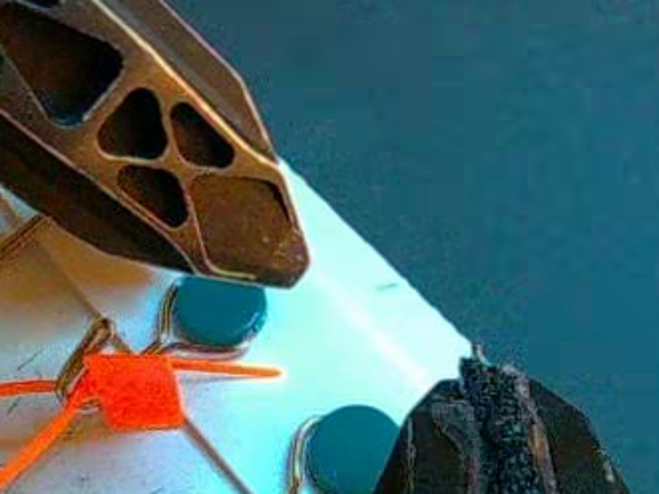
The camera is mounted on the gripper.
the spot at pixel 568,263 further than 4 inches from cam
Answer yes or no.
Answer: yes
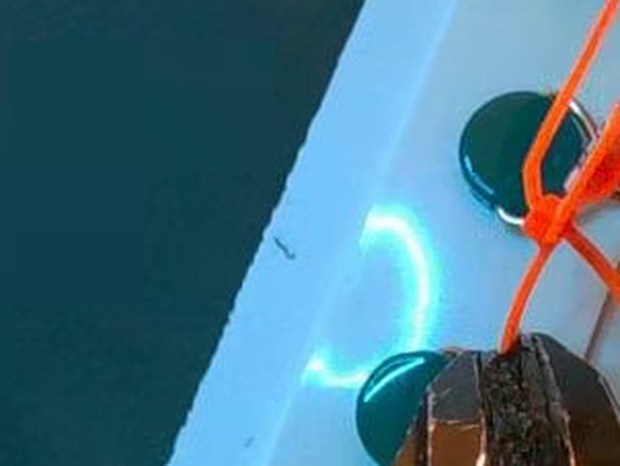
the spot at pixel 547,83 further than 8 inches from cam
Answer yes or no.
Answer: no
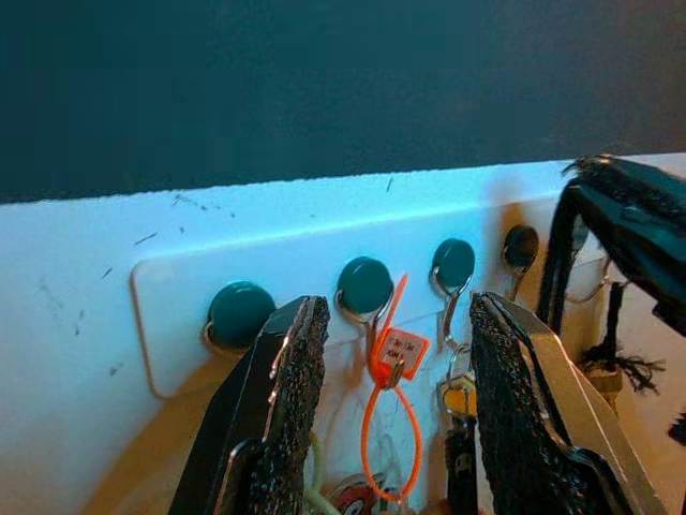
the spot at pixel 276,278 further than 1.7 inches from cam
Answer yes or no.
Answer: yes
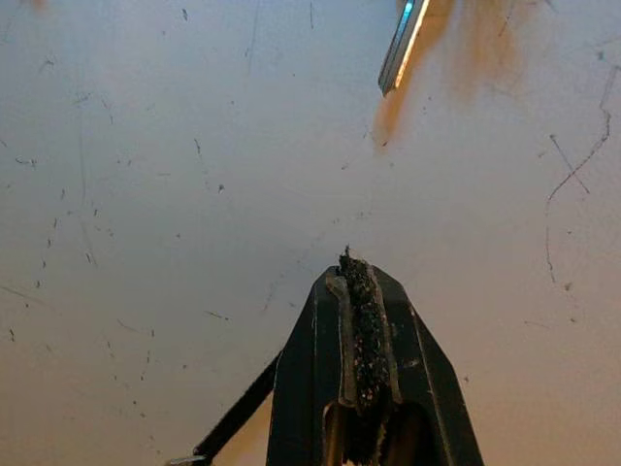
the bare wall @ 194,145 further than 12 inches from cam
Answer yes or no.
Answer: no
